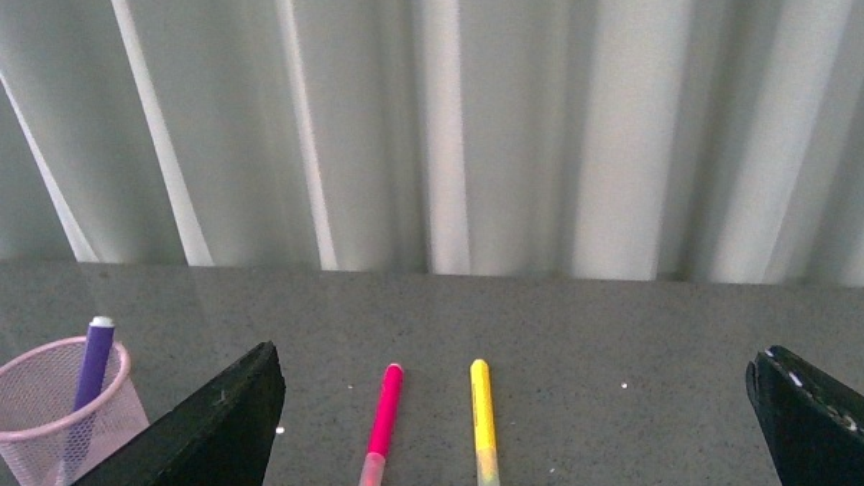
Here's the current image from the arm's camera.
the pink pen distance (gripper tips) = 36 cm
